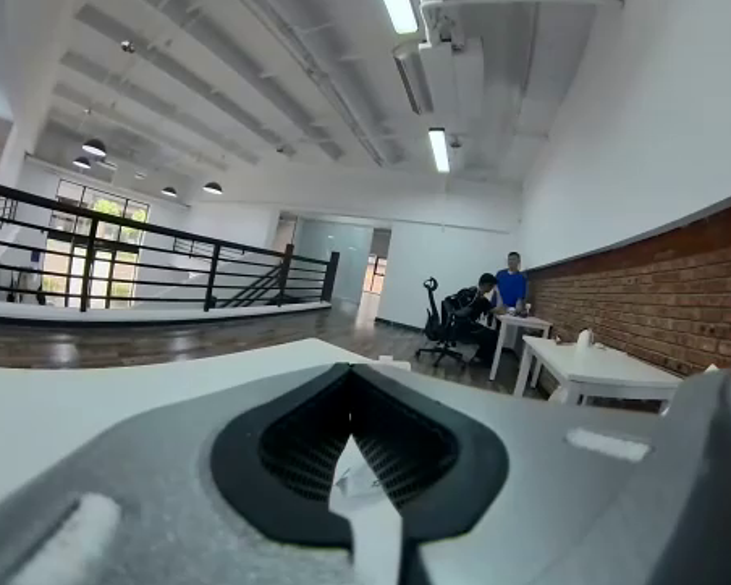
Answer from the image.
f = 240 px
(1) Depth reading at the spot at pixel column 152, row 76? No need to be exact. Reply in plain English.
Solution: Looking through the camera, the spot at pixel column 152, row 76 is about 2.2 m away.
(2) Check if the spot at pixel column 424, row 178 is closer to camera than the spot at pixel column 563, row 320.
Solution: no
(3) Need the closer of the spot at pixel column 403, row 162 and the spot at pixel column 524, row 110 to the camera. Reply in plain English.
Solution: Of the two, the spot at pixel column 403, row 162 and the spot at pixel column 524, row 110, the one nearest the camera is the spot at pixel column 524, row 110.
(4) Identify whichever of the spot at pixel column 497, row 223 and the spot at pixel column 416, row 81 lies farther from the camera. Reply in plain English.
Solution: Of the spot at pixel column 497, row 223 and the spot at pixel column 416, row 81, the one with the larger depth is the spot at pixel column 497, row 223.
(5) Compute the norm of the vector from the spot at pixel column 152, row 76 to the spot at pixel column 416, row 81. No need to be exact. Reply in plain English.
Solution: The real-world distance between the spot at pixel column 152, row 76 and the spot at pixel column 416, row 81 is approximately 4.5 m.
